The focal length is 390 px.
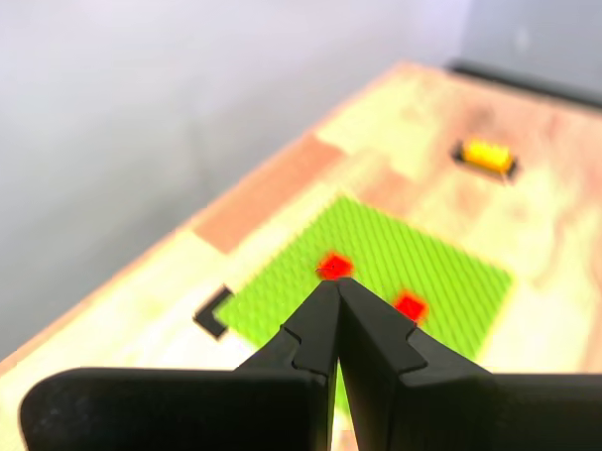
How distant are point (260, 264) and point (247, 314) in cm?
7.4

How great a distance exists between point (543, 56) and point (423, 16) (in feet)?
2.813

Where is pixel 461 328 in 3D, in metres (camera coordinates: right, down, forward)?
(0.170, 0.109, 0.412)

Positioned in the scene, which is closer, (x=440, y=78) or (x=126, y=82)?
(x=440, y=78)

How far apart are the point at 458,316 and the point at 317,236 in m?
0.196

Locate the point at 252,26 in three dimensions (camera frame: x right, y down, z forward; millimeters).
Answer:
(-145, -598, 1160)

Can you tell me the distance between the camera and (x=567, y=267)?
46.4 centimetres

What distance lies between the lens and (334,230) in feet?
1.722

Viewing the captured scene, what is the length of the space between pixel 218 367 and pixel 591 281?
1.414ft

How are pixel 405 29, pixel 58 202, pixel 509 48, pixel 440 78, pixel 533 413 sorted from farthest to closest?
pixel 509 48
pixel 405 29
pixel 58 202
pixel 440 78
pixel 533 413

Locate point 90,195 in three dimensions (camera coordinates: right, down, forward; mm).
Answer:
(-541, -76, 996)

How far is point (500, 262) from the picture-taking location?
0.475m

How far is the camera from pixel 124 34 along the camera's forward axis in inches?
34.87

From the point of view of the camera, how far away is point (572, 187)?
56.1 cm

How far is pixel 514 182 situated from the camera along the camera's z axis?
57.8 centimetres

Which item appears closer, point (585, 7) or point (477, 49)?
point (585, 7)

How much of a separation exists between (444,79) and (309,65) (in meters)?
0.724

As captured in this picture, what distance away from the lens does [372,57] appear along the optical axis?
5.682 ft

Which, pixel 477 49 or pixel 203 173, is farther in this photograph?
pixel 477 49

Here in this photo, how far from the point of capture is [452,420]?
42 mm

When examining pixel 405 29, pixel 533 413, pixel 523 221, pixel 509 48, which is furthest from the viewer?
pixel 509 48

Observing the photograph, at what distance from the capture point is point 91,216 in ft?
3.359

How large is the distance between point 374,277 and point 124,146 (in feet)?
2.681
